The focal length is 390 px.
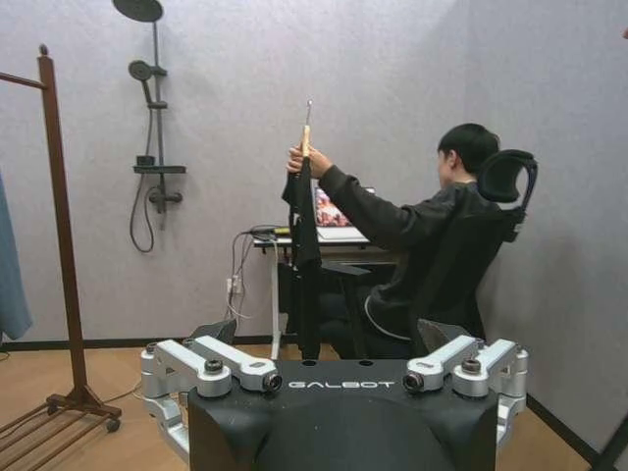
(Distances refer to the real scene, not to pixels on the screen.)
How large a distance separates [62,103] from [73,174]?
39.8cm

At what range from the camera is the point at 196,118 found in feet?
7.325

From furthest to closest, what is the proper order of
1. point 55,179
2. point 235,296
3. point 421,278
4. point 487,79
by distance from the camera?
point 235,296 > point 487,79 > point 55,179 > point 421,278

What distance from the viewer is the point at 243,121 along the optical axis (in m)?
2.251

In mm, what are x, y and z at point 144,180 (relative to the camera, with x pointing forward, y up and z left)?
(2258, 341, 977)

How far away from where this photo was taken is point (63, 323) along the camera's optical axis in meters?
2.324

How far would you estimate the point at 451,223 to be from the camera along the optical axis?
1128mm

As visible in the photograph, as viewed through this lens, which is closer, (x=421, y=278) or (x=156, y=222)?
(x=421, y=278)

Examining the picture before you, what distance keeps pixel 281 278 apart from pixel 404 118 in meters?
1.204

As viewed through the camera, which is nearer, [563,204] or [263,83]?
[563,204]

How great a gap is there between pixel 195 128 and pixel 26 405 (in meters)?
1.639

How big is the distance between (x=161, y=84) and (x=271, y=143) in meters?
0.708

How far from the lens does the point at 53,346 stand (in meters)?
2.359

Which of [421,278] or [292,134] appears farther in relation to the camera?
[292,134]

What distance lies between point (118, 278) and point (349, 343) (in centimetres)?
156.7

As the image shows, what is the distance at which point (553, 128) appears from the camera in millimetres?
1541

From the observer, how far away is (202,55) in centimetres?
218.8

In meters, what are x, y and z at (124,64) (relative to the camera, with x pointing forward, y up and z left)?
(2.167, 0.988, 1.060)

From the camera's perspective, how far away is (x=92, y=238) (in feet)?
7.506

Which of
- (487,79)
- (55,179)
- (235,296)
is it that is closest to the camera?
(55,179)

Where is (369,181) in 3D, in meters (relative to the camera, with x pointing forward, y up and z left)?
(2.324, 0.343, -0.357)

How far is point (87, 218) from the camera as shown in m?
2.269

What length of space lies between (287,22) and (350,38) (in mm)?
374
